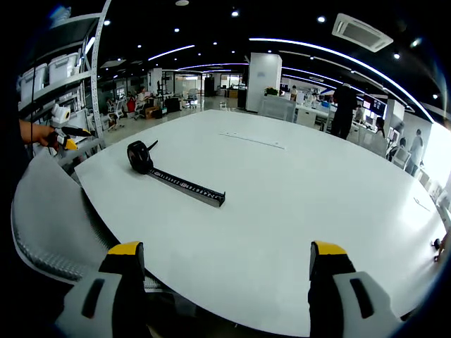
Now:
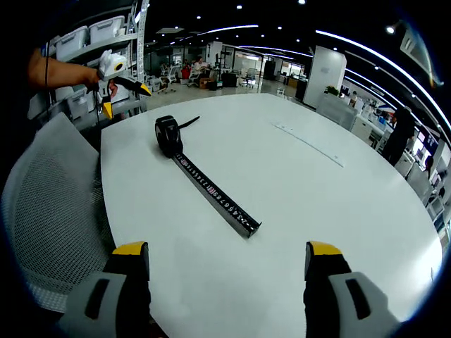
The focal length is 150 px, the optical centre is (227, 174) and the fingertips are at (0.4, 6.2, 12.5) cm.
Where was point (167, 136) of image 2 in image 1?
[140, 157]
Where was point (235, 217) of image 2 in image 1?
[206, 196]
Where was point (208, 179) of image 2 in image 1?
[179, 179]
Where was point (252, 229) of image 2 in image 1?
[220, 200]
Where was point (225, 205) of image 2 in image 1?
[196, 191]
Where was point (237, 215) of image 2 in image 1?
[207, 194]
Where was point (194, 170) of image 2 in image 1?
[166, 176]
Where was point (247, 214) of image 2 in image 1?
[213, 191]
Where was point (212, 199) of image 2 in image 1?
[187, 190]
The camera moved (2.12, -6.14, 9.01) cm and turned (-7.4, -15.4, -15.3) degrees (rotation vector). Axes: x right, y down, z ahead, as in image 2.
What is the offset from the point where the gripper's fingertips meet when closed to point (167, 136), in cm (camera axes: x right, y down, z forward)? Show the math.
In image 1: (140, 157)
Lens distortion: too large to triangulate
Depth ≈ 30.0 cm
Right of the camera ≈ -13.1 cm
Down from the camera ≈ -8.2 cm
From the fingertips = (right, down, depth) - fingertips = (-13.1, -8.2, 30.0) - (0.4, 6.2, 12.5) = (-13.5, -14.4, 17.5) cm
Between the fingers? no
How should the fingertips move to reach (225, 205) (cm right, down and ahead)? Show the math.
In image 1: (196, 191)
Lens distortion: small
With the camera's turn undone = (196, 191) rotated by (7.4, 15.4, 15.3) degrees = (236, 168)
Disparity in y = 168 - 205 = -37 px
Pixels from centre = 168 - 174 = -6 px
Depth = (focal length · move down - pixels from centre · move ahead) / disparity = (150 · (-6.14) - (-6) · 9.01) / (-37) = (-921 - (-54.06)) / (-37) = -866.94 / (-37) = 23.4 cm
Right of the camera ≈ -0.4 cm
Down from the camera ≈ 5.0 cm
From the fingertips = (right, down, depth) - fingertips = (-0.4, 5.0, 23.4) - (0.4, 6.2, 12.5) = (-0.8, -1.2, 10.9) cm
Between the fingers? no
